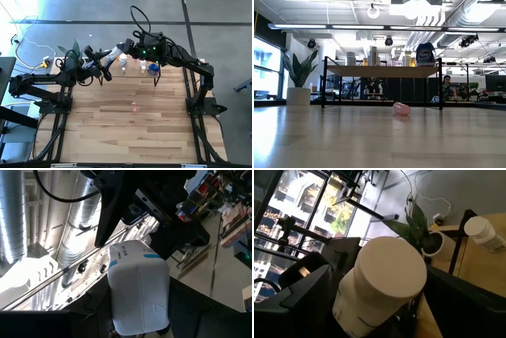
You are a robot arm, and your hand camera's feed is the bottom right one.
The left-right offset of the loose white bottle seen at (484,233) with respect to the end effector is twenty-one centimetres to the right.
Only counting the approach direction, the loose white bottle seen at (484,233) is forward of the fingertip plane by twenty centimetres.
